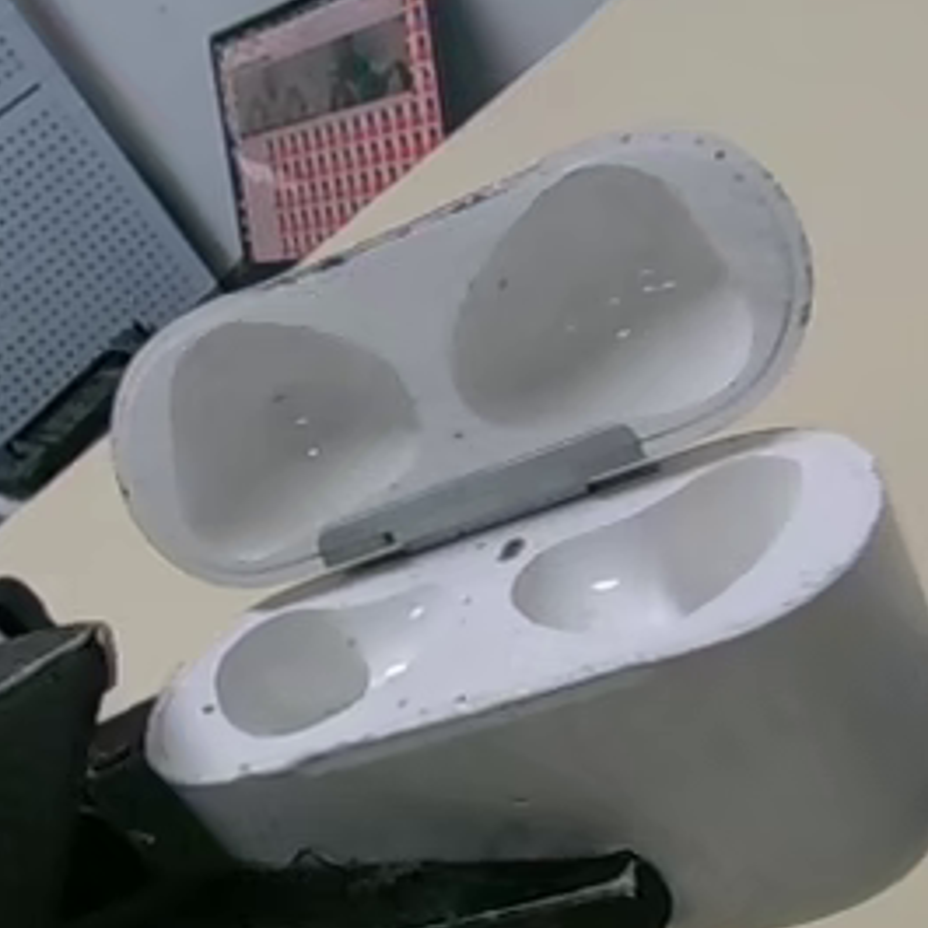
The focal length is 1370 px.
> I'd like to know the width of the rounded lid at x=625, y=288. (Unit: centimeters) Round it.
Something like 2 centimeters.
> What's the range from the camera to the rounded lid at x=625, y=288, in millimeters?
98 millimeters or so.
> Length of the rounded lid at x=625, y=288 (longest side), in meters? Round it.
About 0.06 meters, I think.
